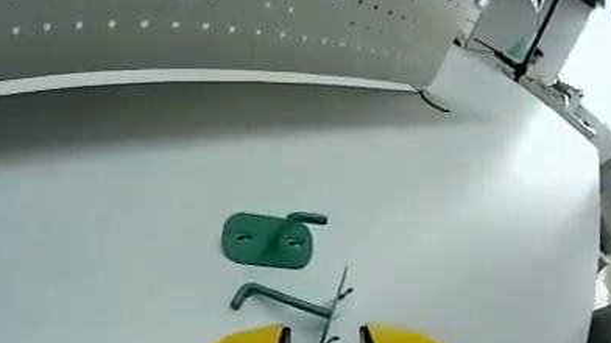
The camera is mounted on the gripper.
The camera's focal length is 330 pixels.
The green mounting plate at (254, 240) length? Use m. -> Approximately 0.044 metres.
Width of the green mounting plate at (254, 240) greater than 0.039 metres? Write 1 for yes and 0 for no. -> 0
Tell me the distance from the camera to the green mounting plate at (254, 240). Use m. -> Approximately 0.151 metres.
